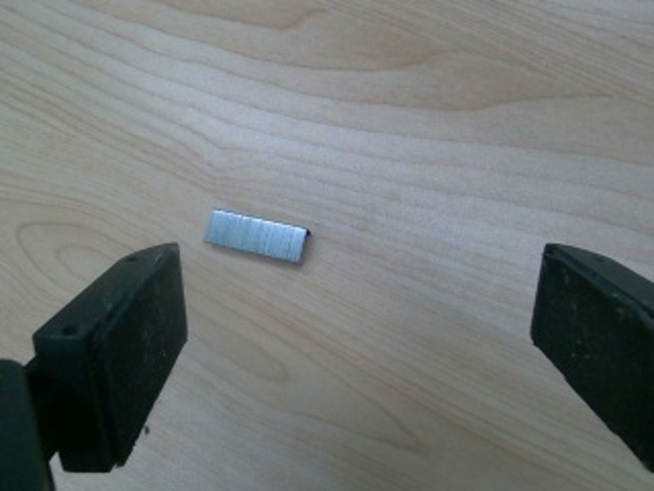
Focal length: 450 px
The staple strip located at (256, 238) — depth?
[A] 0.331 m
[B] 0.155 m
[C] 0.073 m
B
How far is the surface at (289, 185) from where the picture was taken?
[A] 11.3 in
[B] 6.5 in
B
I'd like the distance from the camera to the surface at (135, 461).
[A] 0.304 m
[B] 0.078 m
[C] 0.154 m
C
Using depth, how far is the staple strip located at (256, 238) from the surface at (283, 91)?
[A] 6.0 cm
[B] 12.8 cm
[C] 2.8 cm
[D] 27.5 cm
A
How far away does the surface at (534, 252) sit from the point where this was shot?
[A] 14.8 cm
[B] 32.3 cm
A
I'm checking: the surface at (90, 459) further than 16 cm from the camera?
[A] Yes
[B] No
B
